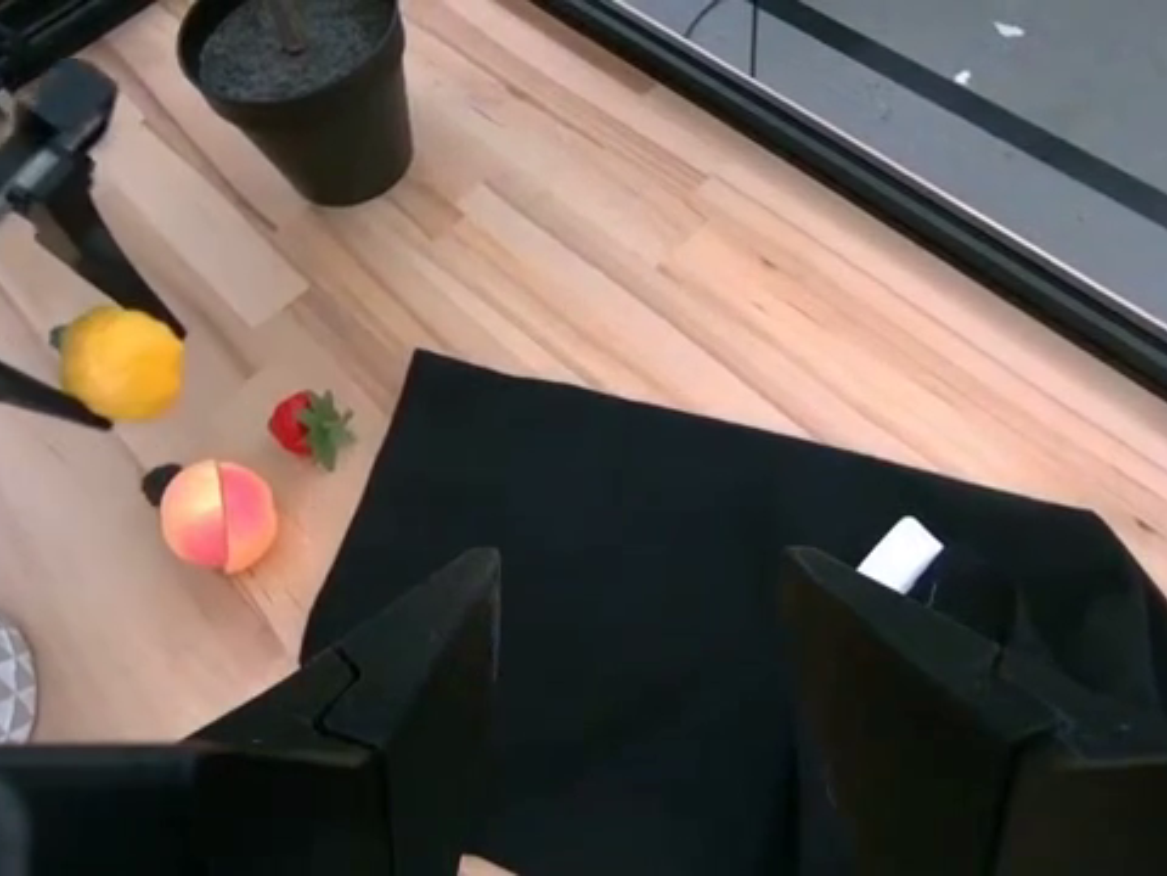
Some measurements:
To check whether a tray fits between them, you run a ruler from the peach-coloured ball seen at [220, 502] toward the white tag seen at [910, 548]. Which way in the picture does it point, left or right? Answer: Right
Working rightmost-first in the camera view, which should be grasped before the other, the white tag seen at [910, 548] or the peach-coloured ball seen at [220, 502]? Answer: The white tag
